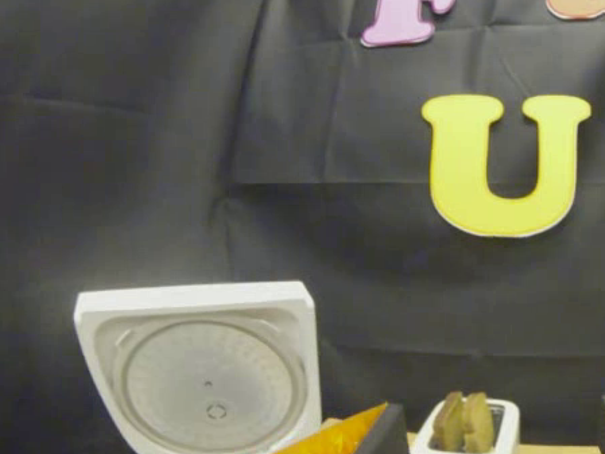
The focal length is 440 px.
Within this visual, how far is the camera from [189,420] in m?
0.47

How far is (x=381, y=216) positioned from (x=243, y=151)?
17.55 inches

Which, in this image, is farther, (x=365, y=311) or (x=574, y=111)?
(x=365, y=311)

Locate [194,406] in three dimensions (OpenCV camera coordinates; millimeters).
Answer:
(-149, 228, 465)

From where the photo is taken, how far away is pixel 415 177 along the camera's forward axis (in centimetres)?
90.8

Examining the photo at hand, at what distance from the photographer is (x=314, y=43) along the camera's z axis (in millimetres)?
1065

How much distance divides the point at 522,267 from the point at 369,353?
43.1 centimetres

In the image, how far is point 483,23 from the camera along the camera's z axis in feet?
2.73

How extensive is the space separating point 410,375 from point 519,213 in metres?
0.49

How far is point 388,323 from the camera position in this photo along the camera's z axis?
0.95 metres

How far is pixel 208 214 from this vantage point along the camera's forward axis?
3.625 feet

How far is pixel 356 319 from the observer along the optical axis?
991mm

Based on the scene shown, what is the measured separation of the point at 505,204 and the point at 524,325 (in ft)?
0.98

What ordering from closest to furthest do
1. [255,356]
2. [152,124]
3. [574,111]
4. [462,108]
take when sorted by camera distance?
[255,356] < [574,111] < [462,108] < [152,124]

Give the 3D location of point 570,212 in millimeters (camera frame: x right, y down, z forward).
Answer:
(525, -35, 729)

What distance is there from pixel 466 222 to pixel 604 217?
11.44 inches

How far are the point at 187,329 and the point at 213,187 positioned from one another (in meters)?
0.73

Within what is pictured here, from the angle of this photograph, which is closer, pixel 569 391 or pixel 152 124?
pixel 569 391

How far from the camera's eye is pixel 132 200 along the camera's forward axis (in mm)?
952

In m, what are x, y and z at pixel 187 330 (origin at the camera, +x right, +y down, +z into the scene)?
(-0.129, 0.117, 0.433)

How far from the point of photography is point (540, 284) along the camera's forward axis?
0.77 meters

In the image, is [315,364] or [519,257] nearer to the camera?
[315,364]

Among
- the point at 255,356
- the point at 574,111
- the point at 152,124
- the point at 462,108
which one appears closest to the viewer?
the point at 255,356
